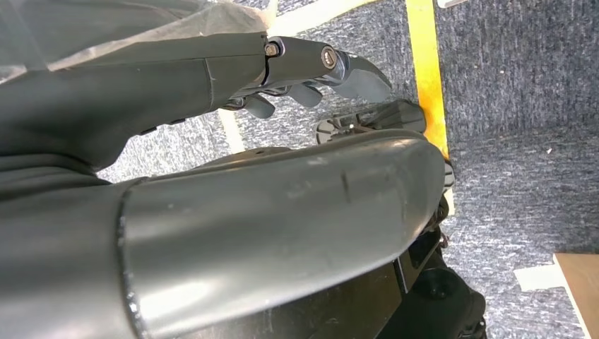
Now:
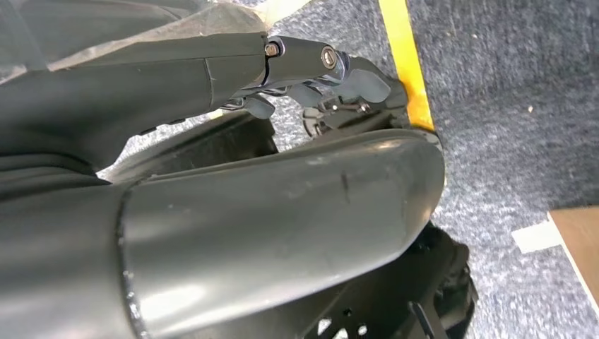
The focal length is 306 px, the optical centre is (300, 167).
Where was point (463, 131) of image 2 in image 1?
[477, 164]
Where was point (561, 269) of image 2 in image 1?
[560, 311]
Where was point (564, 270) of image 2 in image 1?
[563, 312]
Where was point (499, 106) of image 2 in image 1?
[518, 144]
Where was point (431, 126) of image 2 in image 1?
[446, 155]
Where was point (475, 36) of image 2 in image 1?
[502, 72]
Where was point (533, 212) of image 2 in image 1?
[539, 252]
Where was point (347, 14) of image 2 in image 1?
[374, 33]
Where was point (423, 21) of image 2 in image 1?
[451, 50]
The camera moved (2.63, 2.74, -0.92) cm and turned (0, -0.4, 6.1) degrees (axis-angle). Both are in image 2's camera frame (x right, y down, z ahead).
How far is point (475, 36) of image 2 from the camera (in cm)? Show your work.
Same point in image 1: (502, 72)
Lens distortion: small
Corrected for the turn = (502, 72) rotated by (0, 0.4, -6.1) degrees = (494, 50)
Disparity in x = 494 - 475 = 19 px
Pixels from centre = 494 - 300 = 194 px
Depth = (focal length · move right - pixels from centre · move ahead) / disparity = (306 · 2.63 - 194 · (-0.92)) / 19 = (804.78 - (-178.48)) / 19 = 983.26 / 19 = 51.8 cm
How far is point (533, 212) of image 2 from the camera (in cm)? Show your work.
Same point in image 1: (539, 252)
Lens distortion: small
Corrected for the turn = (539, 252) rotated by (0, 0.4, -6.1) degrees = (550, 226)
Disparity in x = 550 - 533 = 17 px
Pixels from centre = 550 - 300 = 250 px
Depth = (focal length · move right - pixels from centre · move ahead) / disparity = (306 · 2.63 - 250 · (-0.92)) / 17 = (804.78 - (-230)) / 17 = 1034.78 / 17 = 60.9 cm
